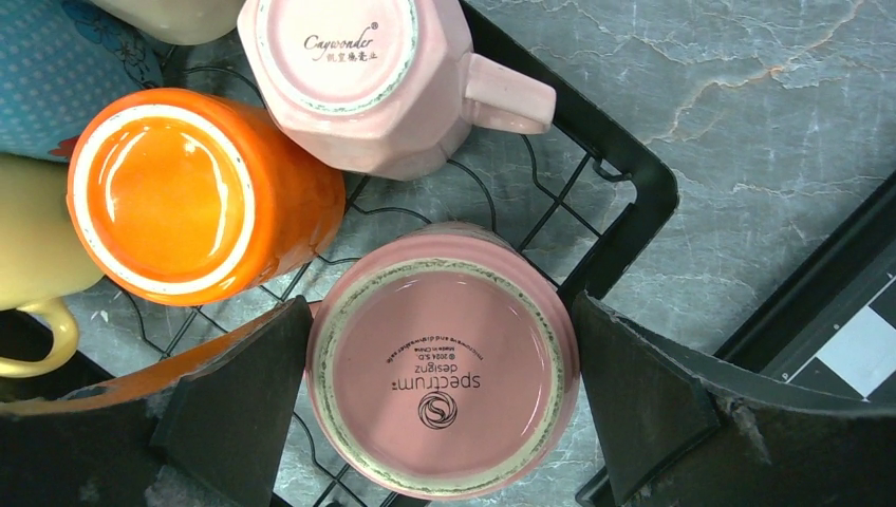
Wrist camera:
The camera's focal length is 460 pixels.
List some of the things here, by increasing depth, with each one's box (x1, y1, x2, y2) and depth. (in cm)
light pink faceted mug: [238, 0, 556, 181]; 13.2 cm
orange mug: [67, 89, 346, 305]; 16.9 cm
blue polka dot mug: [0, 0, 162, 162]; 19.1 cm
yellow mug: [0, 154, 102, 378]; 21.8 cm
black tray: [54, 3, 678, 505]; 22.7 cm
black tray: [715, 173, 896, 374]; 25.1 cm
black wire dish rack: [119, 3, 678, 507]; 26.7 cm

